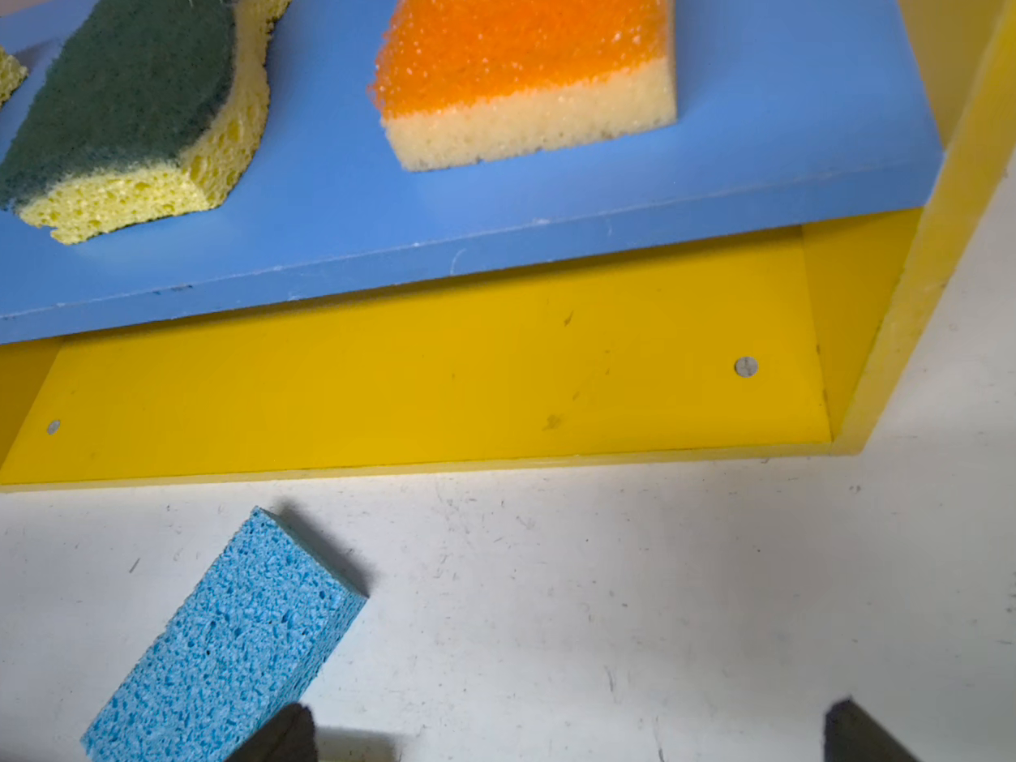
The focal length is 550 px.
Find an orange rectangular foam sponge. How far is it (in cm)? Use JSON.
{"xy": [526, 57], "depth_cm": 11.4}
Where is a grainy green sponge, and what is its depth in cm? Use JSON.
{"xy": [137, 139], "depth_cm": 14.4}
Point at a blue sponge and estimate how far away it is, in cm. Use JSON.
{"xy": [240, 652], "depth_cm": 24.5}
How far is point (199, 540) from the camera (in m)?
0.297
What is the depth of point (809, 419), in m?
0.223
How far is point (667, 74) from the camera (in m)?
0.113
